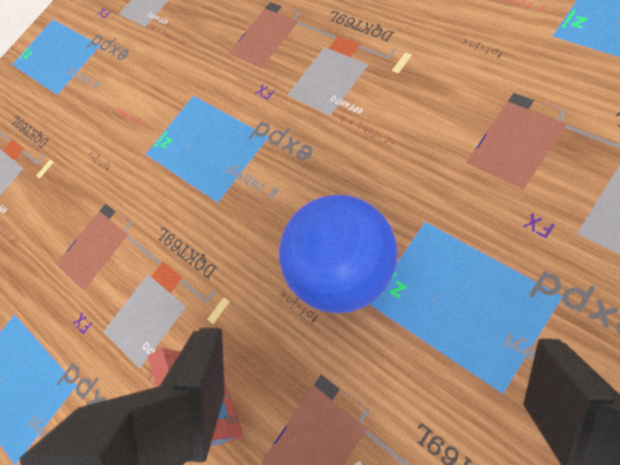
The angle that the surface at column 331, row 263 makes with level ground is 25 degrees.
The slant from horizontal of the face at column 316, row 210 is 29 degrees.
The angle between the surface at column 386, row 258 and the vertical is 25 degrees.
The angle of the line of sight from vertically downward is 26 degrees.
